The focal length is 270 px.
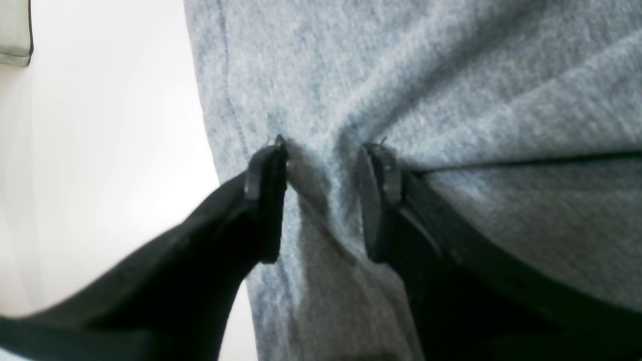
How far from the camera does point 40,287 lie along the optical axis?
199 mm

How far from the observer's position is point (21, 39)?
149 mm

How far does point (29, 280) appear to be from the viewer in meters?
0.205

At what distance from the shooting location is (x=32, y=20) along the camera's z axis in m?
0.147
